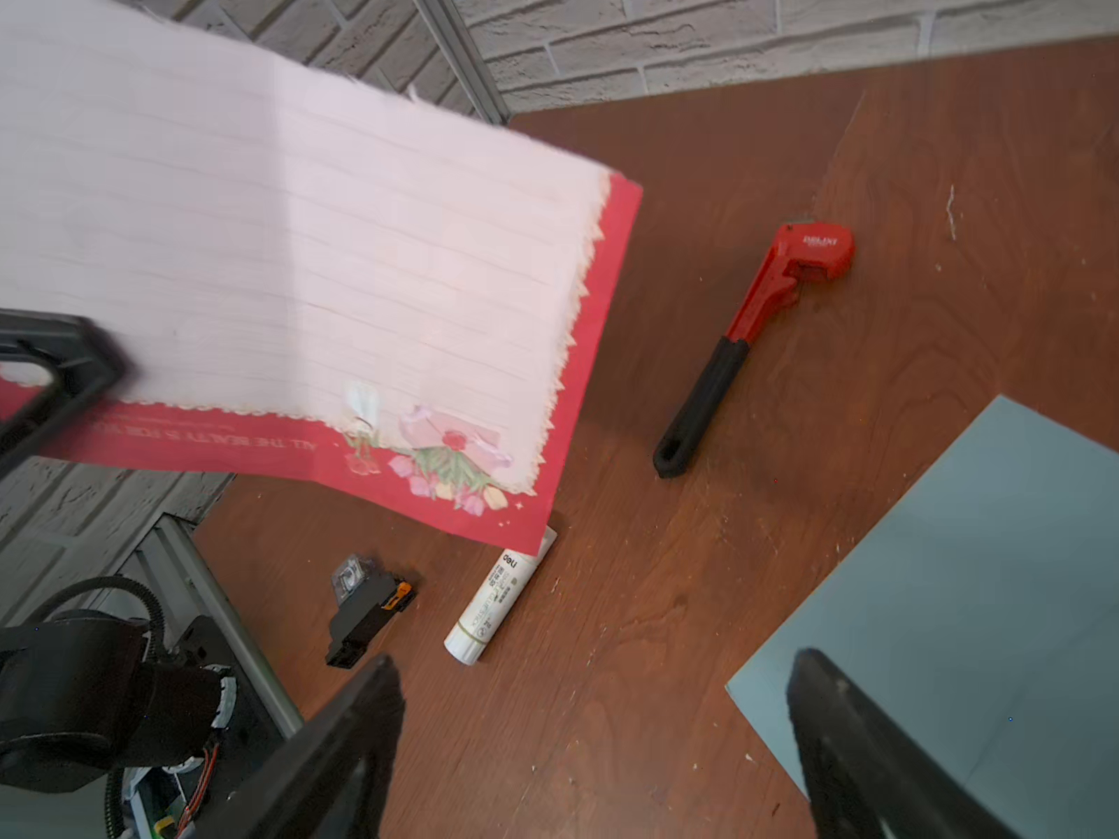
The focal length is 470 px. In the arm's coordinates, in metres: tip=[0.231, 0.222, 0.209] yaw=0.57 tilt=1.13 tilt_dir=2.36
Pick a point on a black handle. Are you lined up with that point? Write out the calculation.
Black handle: at (674, 452)
Spot straight below the gripper: (744, 729)
Error right in the image ≈ -0.019 m
Error up in the image ≈ 0.154 m
Image right, in the arm's axes = (cos(yaw), sin(yaw)) = (cos(0.57), sin(0.57)) = (0.842, 0.540)
Image up, in the arm's axes = (-sin(yaw), cos(yaw)) = (-0.540, 0.842)
Move = error right × image right + error up × image up = -0.019 × (0.842, 0.540) + 0.154 × (-0.540, 0.842) = (-0.099, 0.119) m
New position = tip + move = (0.231, 0.222) + (-0.099, 0.119) = (0.132, 0.341) m
Length of the move = √((-0.099)² + 0.119²) = 0.155 m
Lined up (within 0.02 m)? 0.155 ≥ 0.02, so no
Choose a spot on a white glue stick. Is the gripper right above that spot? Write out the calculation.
White glue stick: at (464, 644)
Spot straight below the gripper: (744, 729)
Error right in the image ≈ -0.167 m
Error up in the image ≈ 0.047 m
Image right, in the arm's axes = (cos(yaw), sin(yaw)) = (cos(0.57), sin(0.57)) = (0.842, 0.540)
Image up, in the arm's axes = (-sin(yaw), cos(yaw)) = (-0.540, 0.842)
Move = error right × image right + error up × image up = -0.167 × (0.842, 0.540) + 0.047 × (-0.540, 0.842) = (-0.166, -0.051) m
New position = tip + move = (0.231, 0.222) + (-0.166, -0.051) = (0.065, 0.171) m
Length of the move = √((-0.166)² + (-0.051)²) = 0.174 m
Lined up (within 0.02 m)? 0.174 ≥ 0.02, so no
